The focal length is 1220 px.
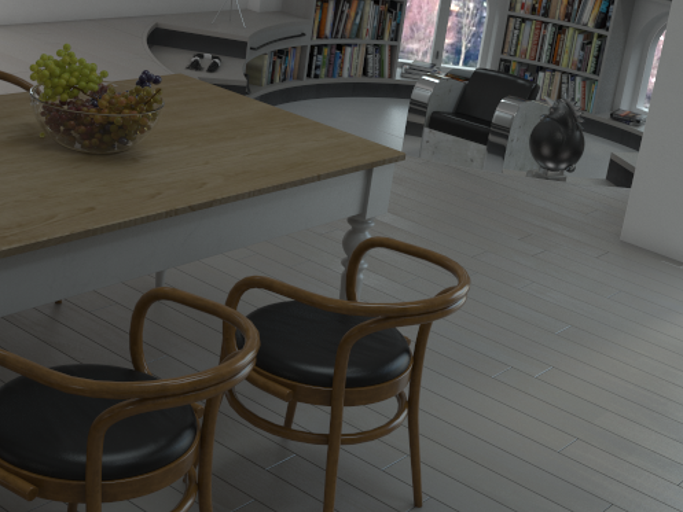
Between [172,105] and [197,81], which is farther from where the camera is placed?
[197,81]

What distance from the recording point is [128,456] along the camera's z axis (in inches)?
101

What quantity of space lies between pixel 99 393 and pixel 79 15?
22.3ft

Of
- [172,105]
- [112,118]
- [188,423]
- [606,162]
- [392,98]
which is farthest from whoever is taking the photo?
[392,98]

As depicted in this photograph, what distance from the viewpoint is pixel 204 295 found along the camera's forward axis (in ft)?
14.9

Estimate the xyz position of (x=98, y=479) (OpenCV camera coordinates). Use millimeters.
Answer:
(-483, 443, 2479)

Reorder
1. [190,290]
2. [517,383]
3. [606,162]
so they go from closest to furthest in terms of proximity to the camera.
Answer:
[517,383]
[190,290]
[606,162]

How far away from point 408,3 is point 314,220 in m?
23.6

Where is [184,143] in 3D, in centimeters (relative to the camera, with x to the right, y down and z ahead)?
(-46, -33, 356)

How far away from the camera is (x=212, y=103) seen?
13.2 feet

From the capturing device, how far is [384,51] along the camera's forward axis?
10554 millimetres

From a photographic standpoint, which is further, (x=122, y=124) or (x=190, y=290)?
(x=190, y=290)

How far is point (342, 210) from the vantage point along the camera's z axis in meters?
3.69

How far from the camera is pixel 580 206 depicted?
6.19 m

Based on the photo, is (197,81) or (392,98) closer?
(197,81)

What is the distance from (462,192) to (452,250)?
0.85 m

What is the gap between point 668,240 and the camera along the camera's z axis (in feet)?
18.5

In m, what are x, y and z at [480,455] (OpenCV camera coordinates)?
(0.42, 0.60, 3.72)

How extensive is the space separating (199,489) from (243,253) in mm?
2246

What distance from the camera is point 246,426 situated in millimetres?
3703

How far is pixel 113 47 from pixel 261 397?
186 inches

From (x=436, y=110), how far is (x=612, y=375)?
4.67 m

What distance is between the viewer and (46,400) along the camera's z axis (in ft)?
8.89
